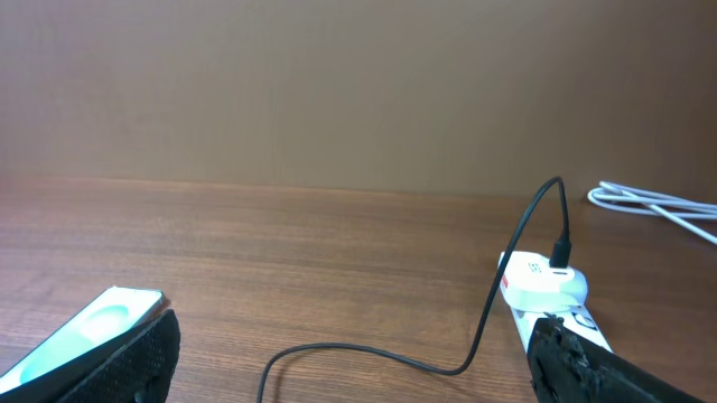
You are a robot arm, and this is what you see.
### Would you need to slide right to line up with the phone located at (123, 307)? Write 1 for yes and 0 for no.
0

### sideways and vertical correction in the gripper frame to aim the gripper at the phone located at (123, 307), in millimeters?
Move 232 millimeters left and 175 millimeters down.

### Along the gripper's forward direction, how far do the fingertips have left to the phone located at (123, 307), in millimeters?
Around 209 millimeters forward.

